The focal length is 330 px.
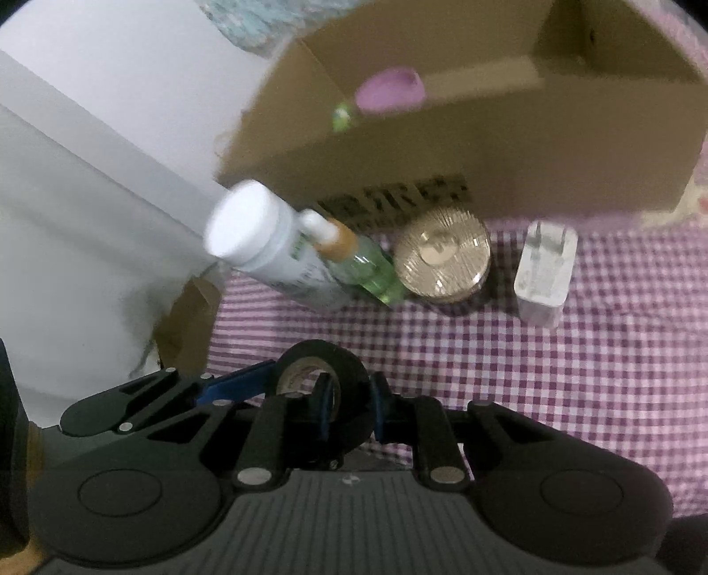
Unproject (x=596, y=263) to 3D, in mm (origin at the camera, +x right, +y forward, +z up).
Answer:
(146, 157, 23)

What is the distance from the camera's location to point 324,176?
0.18m

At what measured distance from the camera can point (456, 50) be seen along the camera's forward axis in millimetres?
247

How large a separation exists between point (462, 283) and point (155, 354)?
1.17 m

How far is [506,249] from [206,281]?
1.11 metres

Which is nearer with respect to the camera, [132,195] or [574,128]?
[574,128]

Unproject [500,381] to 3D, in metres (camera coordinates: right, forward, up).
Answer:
(0.082, 0.167, -0.044)

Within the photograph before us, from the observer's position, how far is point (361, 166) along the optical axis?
16.9 cm

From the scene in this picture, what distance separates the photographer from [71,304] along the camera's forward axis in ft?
2.40

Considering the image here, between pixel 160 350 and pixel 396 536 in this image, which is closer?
pixel 396 536

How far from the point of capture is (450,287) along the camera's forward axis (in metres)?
0.16

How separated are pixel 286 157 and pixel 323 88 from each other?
19.8cm

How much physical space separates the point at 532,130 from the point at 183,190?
2.781 feet

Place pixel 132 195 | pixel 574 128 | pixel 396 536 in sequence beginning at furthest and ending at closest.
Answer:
pixel 132 195, pixel 574 128, pixel 396 536

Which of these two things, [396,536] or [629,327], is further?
[629,327]

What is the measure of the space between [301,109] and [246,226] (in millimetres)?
179

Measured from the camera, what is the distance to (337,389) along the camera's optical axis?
0.14 metres

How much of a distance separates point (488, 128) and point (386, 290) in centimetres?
10.8

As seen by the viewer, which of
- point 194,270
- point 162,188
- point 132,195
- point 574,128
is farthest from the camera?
point 194,270

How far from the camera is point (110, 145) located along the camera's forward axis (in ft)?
1.89

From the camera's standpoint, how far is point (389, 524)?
45mm

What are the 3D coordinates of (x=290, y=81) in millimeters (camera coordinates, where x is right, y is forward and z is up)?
(-56, 252, 203)

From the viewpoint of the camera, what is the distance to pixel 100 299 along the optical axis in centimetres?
82.4
